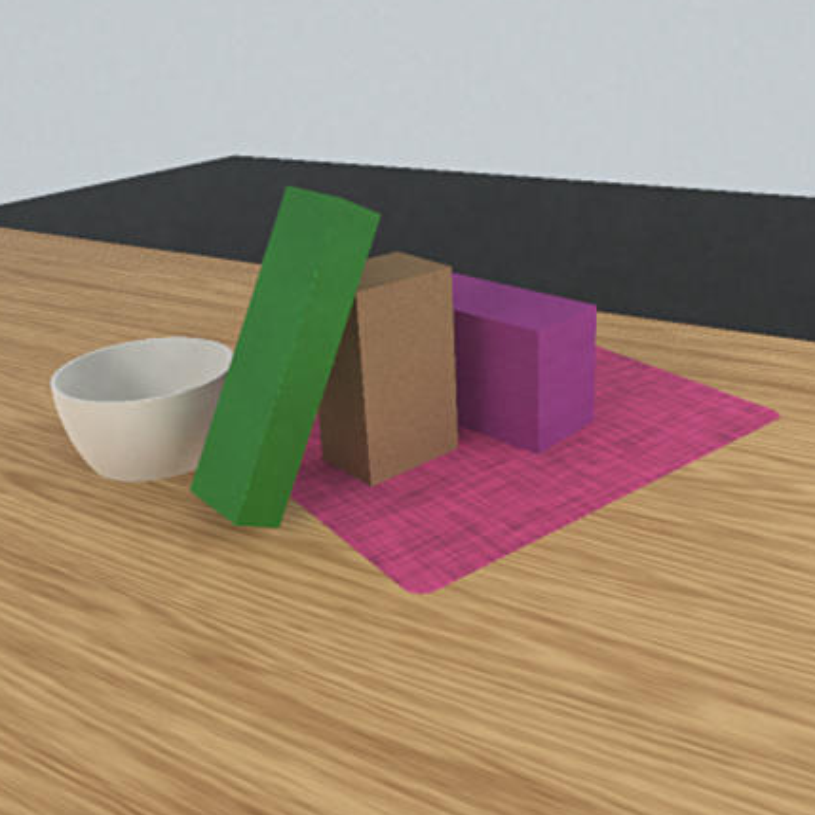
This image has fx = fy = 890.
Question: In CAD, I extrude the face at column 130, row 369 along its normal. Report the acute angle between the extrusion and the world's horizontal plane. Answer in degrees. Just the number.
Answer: 6

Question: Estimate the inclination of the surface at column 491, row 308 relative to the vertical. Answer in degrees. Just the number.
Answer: 89

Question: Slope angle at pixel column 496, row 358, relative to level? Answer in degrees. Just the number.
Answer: 90

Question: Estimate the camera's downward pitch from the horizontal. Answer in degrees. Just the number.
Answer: 25

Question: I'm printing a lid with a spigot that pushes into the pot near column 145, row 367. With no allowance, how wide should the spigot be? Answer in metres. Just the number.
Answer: 0.10

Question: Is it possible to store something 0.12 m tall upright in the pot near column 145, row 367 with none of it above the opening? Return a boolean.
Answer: False

